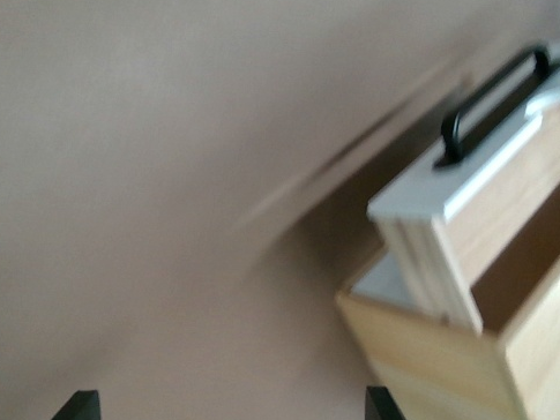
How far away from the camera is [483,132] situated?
1.293ft

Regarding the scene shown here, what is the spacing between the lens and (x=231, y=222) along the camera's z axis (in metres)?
0.44

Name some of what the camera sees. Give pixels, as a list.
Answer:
- handle [495,103]

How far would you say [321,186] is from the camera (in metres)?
0.50

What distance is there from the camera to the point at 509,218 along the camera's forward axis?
493 millimetres

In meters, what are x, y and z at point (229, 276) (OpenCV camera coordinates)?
(-0.051, 0.066, 0.442)

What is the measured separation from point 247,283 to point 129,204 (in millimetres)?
144

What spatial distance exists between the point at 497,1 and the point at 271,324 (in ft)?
1.79

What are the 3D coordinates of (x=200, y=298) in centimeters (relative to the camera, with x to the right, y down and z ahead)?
(-7.7, 8.5, 42.7)

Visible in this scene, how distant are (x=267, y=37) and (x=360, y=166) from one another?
0.18 meters

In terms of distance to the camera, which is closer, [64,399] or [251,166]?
[64,399]

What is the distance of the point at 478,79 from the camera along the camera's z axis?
636 mm

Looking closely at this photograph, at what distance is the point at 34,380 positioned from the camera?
1.146 feet

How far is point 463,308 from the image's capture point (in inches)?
14.52

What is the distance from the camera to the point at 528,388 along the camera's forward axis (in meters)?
0.37

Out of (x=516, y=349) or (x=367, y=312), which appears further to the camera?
(x=367, y=312)

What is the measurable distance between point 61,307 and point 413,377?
365 millimetres

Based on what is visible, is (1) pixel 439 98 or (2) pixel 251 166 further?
(1) pixel 439 98
